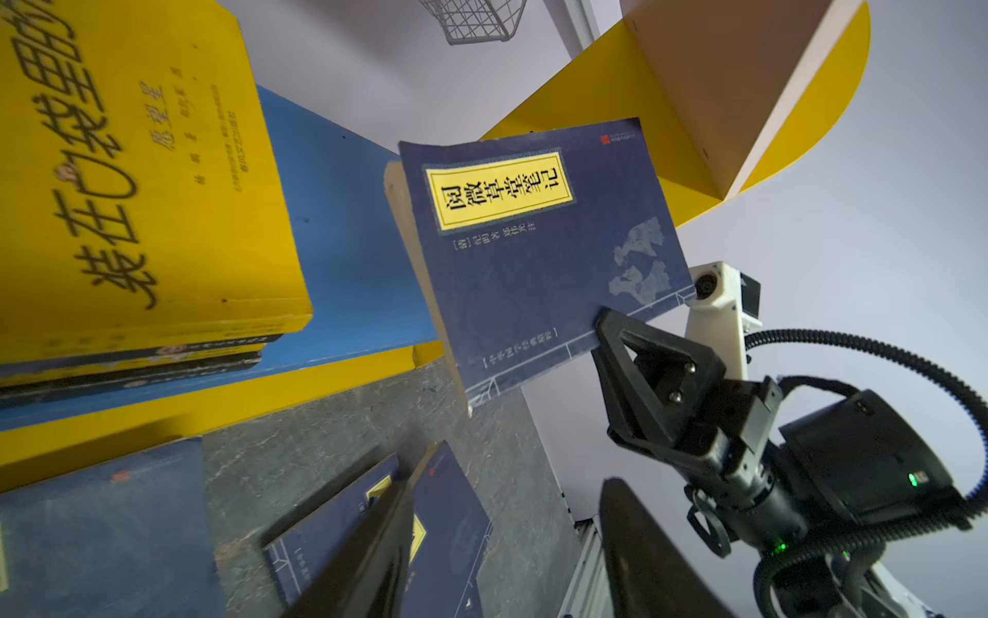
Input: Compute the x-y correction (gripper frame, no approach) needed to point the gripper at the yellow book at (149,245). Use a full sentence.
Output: Pointing the fingers straight at the yellow book at (149,245) calls for a shift of 114 mm left and 53 mm up.
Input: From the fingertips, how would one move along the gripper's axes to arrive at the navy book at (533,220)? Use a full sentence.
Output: The arm brings its fingertips to the navy book at (533,220) by translating the gripper 19 mm right, 42 mm up and 124 mm forward.
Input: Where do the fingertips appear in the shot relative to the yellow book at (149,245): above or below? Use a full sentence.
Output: In the shot, the fingertips are below the yellow book at (149,245).
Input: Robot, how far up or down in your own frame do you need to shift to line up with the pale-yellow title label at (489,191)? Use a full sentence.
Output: From the hand camera's perspective, the pale-yellow title label at (489,191) is offset from the gripper centerline by 56 mm up.
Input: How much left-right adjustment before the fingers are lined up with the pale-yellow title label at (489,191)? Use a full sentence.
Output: The lateral offset of the pale-yellow title label at (489,191) from the gripper fingertips is 5 mm left.
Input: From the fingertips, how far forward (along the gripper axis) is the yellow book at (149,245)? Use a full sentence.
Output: The along-axis distance from the fingertips to the yellow book at (149,245) works out to 47 mm.
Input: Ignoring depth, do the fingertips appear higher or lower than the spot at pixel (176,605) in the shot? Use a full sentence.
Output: In the shot, the fingertips appear higher than the spot at pixel (176,605).
